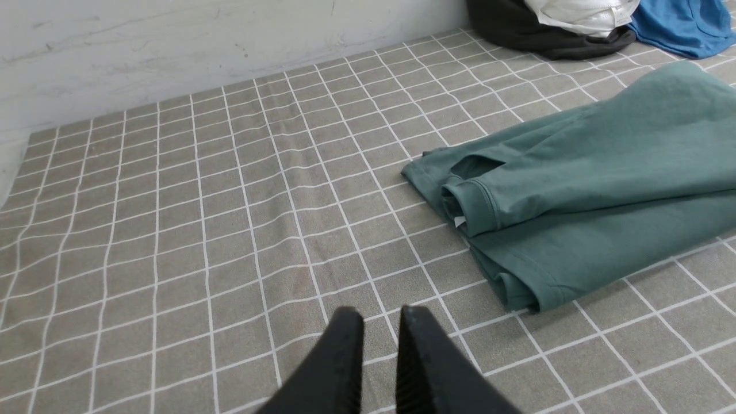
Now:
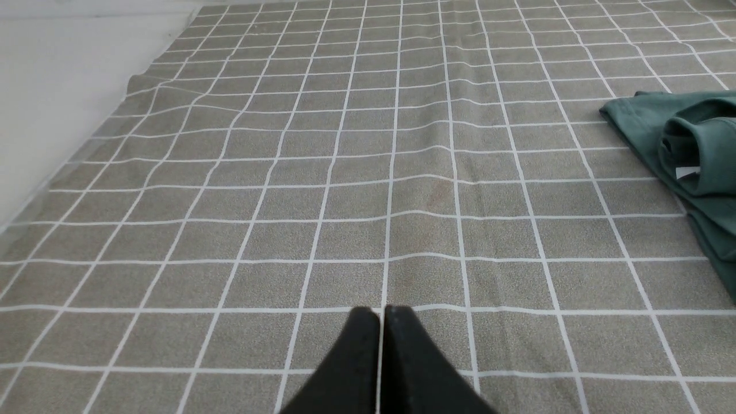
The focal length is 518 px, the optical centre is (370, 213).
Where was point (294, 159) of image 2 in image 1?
[172, 280]
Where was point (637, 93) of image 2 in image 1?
[423, 153]
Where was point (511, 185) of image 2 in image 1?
[351, 256]
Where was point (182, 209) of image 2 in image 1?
[87, 358]
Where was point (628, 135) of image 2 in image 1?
[422, 192]
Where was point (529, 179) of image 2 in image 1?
[362, 247]
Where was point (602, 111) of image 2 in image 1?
[403, 174]
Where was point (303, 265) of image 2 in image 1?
[209, 377]
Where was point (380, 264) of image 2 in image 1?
[270, 356]
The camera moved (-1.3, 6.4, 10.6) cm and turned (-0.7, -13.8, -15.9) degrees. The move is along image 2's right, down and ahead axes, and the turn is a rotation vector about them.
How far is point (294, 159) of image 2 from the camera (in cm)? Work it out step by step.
Same point in image 1: (172, 280)
Lens distortion: small
With the camera's turn undone = (172, 280) rotated by (0.7, 13.8, 15.9) degrees = (295, 233)
Parallax in y = 233 - 159 = 74 px
Pixels from centre = 233 - 213 = 20 px
Depth = (focal length * move down - pixels from centre * move ahead) / parallax = (518 * 6.4 - 20 * 10.6) / 74 = (3315.2 - 212) / 74 = 3103.2 / 74 = 41.9 cm
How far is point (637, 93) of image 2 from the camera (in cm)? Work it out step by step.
Same point in image 1: (423, 153)
Lens distortion: small
With the camera's turn undone = (423, 153) rotated by (0.7, 13.8, 15.9) degrees = (570, 179)
Parallax in y = 179 - 93 = 86 px
Pixels from centre = 179 - 213 = -34 px
Depth = (focal length * move down - pixels from centre * move ahead) / parallax = (518 * 6.4 - (-34) * 10.6) / 86 = (3315.2 - (-360.4)) / 86 = 3675.6 / 86 = 42.7 cm
